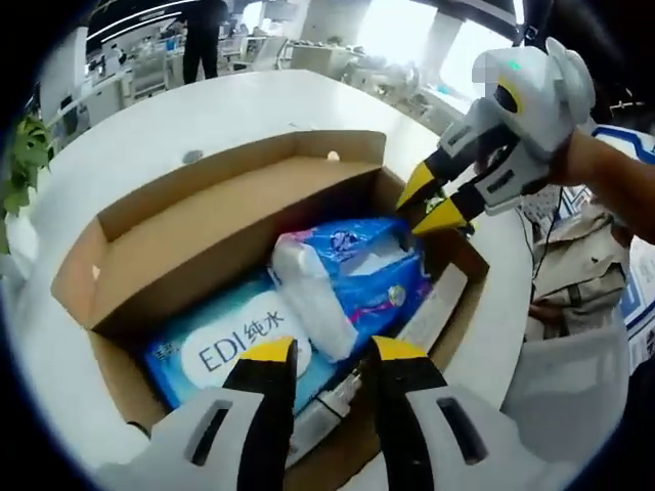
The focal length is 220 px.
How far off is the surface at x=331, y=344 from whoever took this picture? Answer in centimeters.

around 13.6cm

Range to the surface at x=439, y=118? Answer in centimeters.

around 183.1cm

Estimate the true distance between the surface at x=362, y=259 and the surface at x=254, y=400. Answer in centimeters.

around 12.3cm

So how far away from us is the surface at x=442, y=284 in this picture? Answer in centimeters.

around 17.6cm

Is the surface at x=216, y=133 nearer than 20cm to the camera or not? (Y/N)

N

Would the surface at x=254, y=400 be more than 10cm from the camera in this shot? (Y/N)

N

